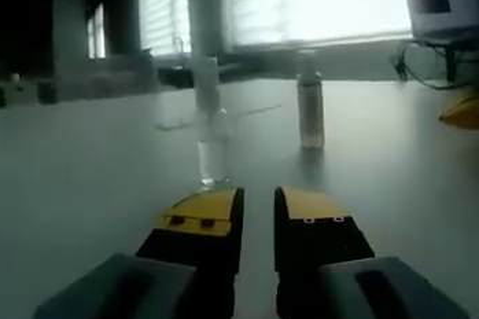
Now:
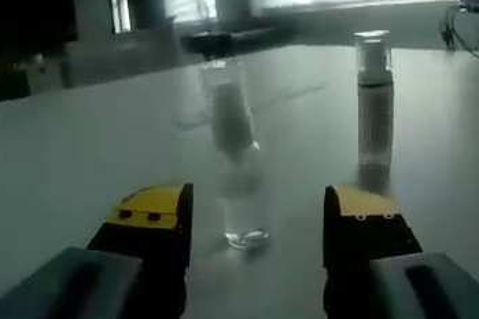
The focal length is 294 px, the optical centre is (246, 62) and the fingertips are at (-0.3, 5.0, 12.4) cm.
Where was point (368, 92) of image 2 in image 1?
[305, 90]
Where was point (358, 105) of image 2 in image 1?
[298, 102]
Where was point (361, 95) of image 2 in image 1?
[300, 93]
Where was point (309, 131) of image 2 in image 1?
[266, 138]
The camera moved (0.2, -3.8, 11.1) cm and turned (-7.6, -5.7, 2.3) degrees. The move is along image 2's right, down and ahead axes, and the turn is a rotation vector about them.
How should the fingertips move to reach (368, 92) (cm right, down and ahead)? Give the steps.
Match in image 1: (305, 90)
Lens distortion: small
Without the rotation = (305, 90) rotated by (7.6, 5.7, -2.3) degrees = (336, 48)
Disparity in y = 48 - 92 = -44 px
Pixels from centre = 48 - 62 = -14 px
Depth = (focal length * move down - pixels from centre * move ahead) / disparity = (294 * (-3.8) - (-14) * 11.1) / (-44) = (-1117.2 - (-155.4)) / (-44) = -961.8 / (-44) = 21.9 cm
Right of the camera ~ 9.8 cm
Down from the camera ~ 2.5 cm
Offset = (right, down, depth) - fingertips = (9.8, 2.5, 21.9) - (-0.3, 5.0, 12.4) = (10.1, -2.5, 9.5) cm
Between the fingers? no
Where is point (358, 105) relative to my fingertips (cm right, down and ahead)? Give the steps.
Match in image 1: (298, 102)
Lens distortion: small
Without the rotation = (298, 102) rotated by (7.6, 5.7, -2.3) degrees = (329, 60)
Disparity in y = 60 - 105 = -45 px
Pixels from centre = 60 - 62 = -2 px
Depth = (focal length * move down - pixels from centre * move ahead) / disparity = (294 * (-3.8) - (-2) * 11.1) / (-45) = (-1117.2 - (-22.2)) / (-45) = -1095 / (-45) = 24.3 cm
Right of the camera ~ 10.0 cm
Down from the camera ~ 3.8 cm
Offset = (right, down, depth) - fingertips = (10.0, 3.8, 24.3) - (-0.3, 5.0, 12.4) = (10.3, -1.2, 11.9) cm
Between the fingers? no
